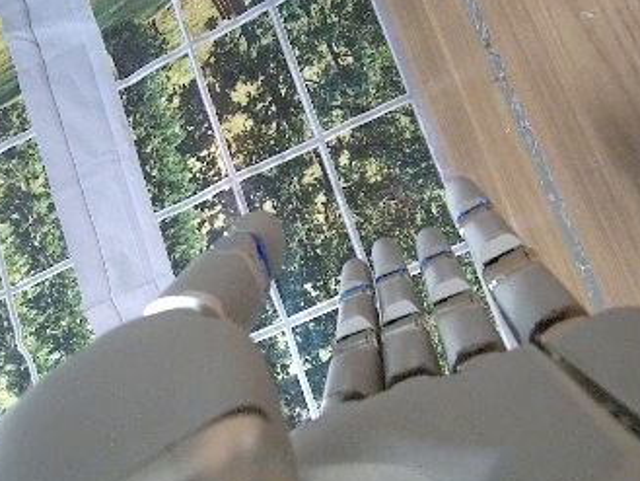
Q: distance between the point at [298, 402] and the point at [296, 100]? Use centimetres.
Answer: Around 38.3 centimetres.
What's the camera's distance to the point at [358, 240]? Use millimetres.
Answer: Around 582 millimetres.
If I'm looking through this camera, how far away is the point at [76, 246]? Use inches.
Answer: Around 27.5 inches.
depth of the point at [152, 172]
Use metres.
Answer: Around 0.677 metres.
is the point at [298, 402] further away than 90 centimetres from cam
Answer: No.
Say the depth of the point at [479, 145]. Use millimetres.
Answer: Around 398 millimetres.
